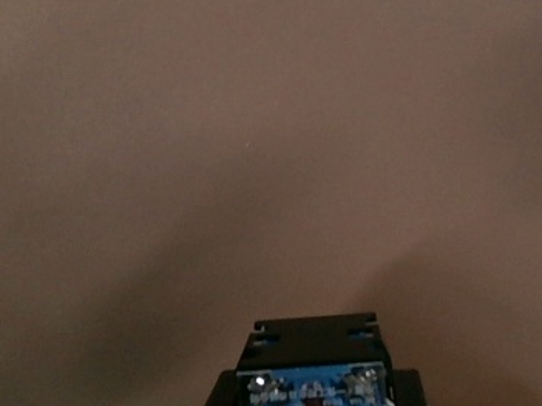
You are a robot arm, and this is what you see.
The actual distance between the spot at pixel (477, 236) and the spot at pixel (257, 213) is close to 0.139 metres.
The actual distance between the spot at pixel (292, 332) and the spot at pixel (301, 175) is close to 0.212 metres.
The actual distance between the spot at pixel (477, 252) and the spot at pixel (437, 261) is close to 0.026 metres.
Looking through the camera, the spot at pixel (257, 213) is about 0.372 metres away.
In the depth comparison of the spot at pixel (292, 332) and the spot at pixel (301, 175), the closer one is the spot at pixel (292, 332).
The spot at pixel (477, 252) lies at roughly 0.367 metres from the camera.
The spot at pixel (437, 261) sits 0.371 metres from the camera.
